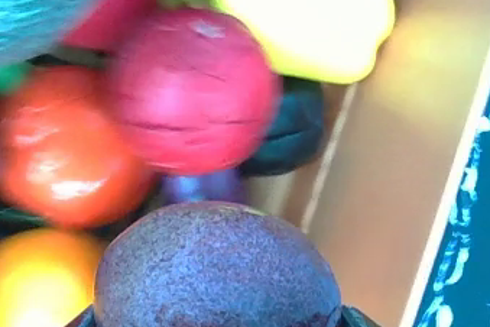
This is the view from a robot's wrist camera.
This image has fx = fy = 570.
Operator: Someone behind the camera has a finger on the yellow fruit at pixel <38, 274>. Should I tell them to slide it left or right to reach the red fruit at pixel <194, 87>?
Robot: Right.
Operator: From the camera's angle, does the yellow fruit at pixel <38, 274> head right if it's pushed away from the red fruit at pixel <194, 87>?
Robot: No.
Operator: After mirroring the image top-to-bottom, which would appear higher, the dark plum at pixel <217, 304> or the red fruit at pixel <194, 87>?
Robot: The dark plum.
